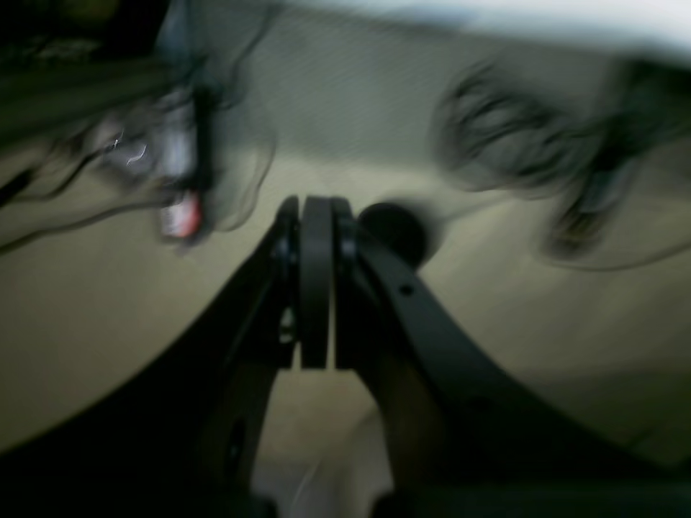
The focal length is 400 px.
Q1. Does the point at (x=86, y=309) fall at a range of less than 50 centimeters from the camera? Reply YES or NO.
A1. NO

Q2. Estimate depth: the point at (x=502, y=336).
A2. 114.4 centimeters

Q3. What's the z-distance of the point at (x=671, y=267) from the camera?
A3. 103.2 centimeters

